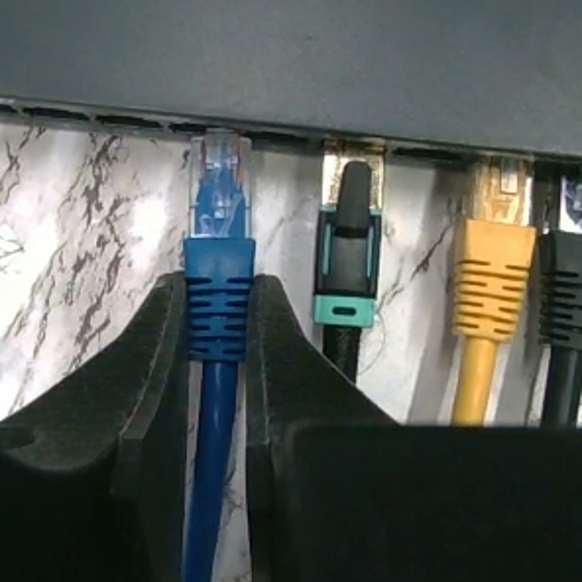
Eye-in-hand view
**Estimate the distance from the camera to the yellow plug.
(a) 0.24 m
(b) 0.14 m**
b

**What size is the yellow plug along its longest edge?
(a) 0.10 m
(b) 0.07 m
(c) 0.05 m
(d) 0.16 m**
c

